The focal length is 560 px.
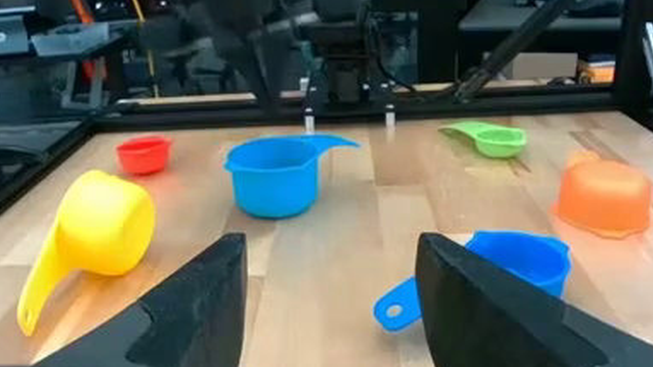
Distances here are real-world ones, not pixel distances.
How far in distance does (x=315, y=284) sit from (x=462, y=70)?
796mm

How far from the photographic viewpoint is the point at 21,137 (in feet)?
10.76

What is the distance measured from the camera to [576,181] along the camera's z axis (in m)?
0.48

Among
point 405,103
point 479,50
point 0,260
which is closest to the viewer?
point 0,260

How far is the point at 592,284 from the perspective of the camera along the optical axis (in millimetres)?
410

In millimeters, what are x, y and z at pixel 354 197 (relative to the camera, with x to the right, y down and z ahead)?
(26, 13, 553)

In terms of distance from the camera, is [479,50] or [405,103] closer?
[405,103]

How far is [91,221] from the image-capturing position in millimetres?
404

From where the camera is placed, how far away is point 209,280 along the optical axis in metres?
0.08

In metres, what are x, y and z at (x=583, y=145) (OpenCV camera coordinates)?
(0.286, -0.043, 0.642)

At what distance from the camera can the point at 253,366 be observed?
34.7 centimetres

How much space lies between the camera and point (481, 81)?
2.392ft

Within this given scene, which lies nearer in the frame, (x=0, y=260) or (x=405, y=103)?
(x=0, y=260)

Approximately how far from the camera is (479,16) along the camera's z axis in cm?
109.7

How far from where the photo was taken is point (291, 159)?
0.56 metres

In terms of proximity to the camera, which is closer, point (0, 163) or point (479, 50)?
point (0, 163)

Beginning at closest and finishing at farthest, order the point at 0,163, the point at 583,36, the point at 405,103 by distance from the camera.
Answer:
the point at 0,163
the point at 405,103
the point at 583,36

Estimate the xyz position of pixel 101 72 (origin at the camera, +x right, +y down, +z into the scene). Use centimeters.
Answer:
(-93.7, -46.2, 221.1)

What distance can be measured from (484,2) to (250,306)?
3.303 ft

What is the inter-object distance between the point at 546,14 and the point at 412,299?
0.48 meters

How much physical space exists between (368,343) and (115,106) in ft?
2.00

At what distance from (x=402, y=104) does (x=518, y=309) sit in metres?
0.69

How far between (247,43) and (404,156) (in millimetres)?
255
